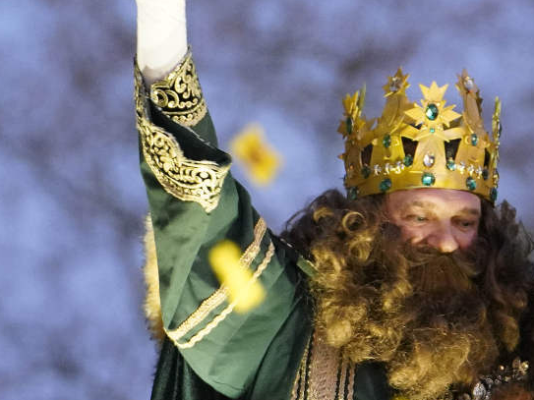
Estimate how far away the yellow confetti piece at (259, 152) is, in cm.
1256.2
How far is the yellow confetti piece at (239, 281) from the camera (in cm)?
604.7
